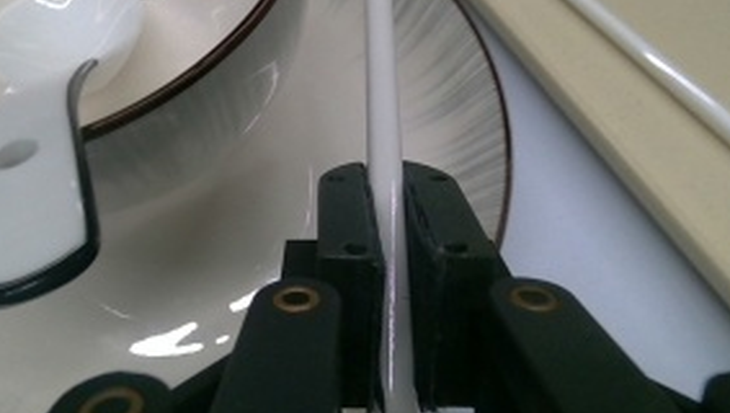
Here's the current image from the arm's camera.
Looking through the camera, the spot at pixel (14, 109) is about 8.0 cm away.
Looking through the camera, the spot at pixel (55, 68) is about 14.2 cm away.
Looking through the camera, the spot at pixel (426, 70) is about 15.9 cm away.
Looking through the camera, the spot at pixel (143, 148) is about 9.4 cm away.
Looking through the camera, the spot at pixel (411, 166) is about 10.6 cm away.
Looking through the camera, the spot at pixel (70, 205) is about 6.4 cm away.
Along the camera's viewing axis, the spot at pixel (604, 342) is 6.5 cm out.
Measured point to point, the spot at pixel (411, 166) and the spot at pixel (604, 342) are 5.1 cm apart.
